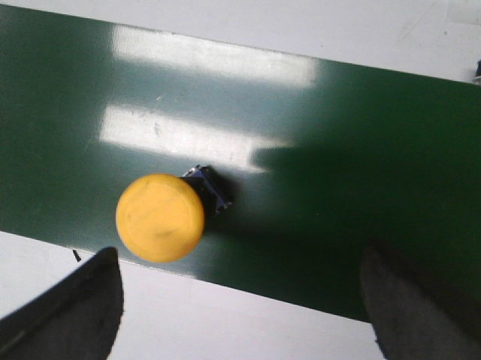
- the yellow button depth estimate: 143 mm
- sideways offset of the yellow button from fingertips: 33 mm to the left
